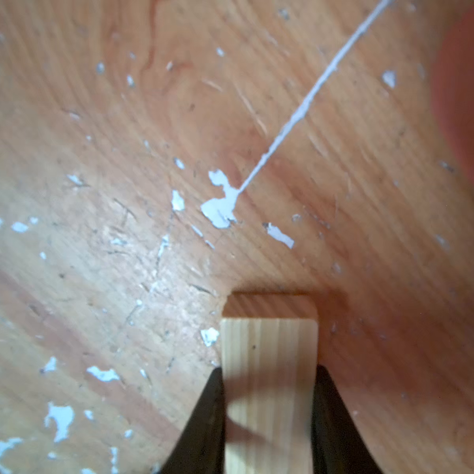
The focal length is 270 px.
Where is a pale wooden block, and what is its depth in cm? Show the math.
Pixel: (268, 328)
Endpoints: (224, 384), (313, 384)
Size in the image = 313 - 224 = 89 px
Real size ~ 2.7 cm
Distance = focal length * real size / size in the image = 270 * 2.7 / 89 = 8.2 cm
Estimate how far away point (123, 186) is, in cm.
8.8
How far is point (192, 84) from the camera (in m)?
0.08
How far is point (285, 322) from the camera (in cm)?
7.7
